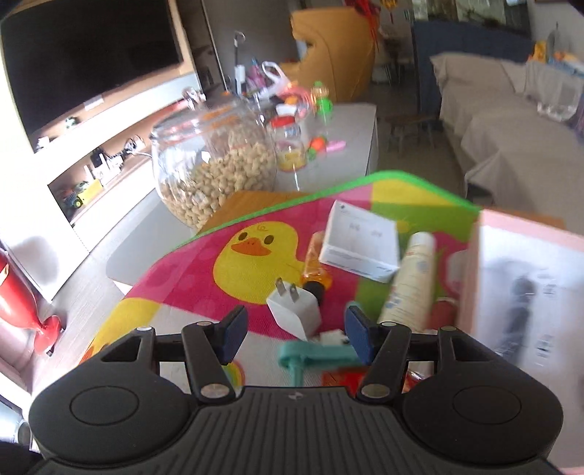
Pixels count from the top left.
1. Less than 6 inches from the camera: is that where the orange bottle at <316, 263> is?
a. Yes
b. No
b.
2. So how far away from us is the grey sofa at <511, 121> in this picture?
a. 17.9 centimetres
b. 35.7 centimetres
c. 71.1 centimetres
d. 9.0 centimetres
c.
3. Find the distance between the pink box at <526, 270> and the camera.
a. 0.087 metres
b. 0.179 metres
b.
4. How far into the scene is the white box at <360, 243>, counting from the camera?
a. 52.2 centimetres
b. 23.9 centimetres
b.
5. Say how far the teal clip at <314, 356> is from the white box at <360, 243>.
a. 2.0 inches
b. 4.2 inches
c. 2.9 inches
b.
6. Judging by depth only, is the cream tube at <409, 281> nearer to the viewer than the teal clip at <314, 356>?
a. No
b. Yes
a.
